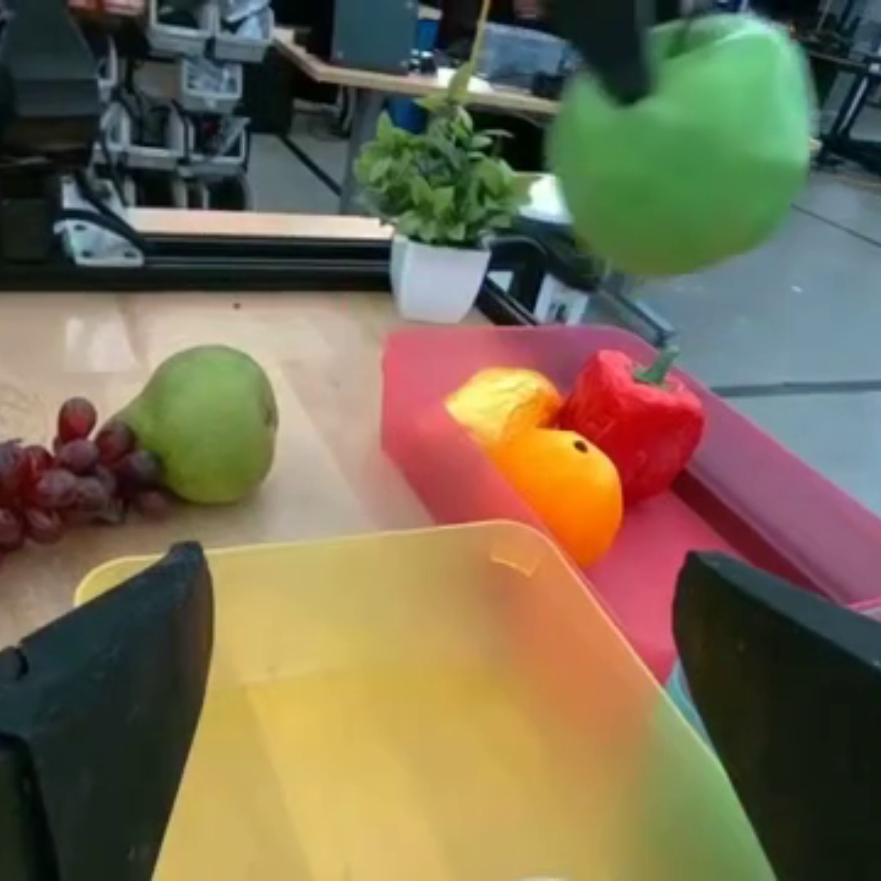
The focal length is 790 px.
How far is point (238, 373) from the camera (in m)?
0.390
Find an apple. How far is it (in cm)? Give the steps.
Location: (683, 140)
Endpoints: (566, 199), (810, 91)
Apparent span = √((810 − 566)² + (199 − 91)²) = 267 px
Real span ≈ 7.8 cm
Depth = focal length × real span / apparent span = 790 × 7.8 / 267 = 23.1 cm
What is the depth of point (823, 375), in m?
2.759
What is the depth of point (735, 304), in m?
3.216
